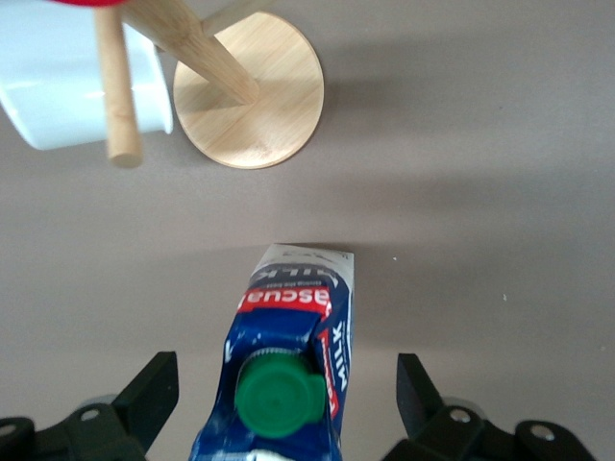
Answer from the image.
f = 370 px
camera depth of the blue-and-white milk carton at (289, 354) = 14.8 centimeters.
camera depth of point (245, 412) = 14.1 centimeters.
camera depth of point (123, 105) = 9.6 centimeters.
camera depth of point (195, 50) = 17.7 centimeters.
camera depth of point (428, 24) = 29.6 centimeters.
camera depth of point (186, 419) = 37.2 centimeters.
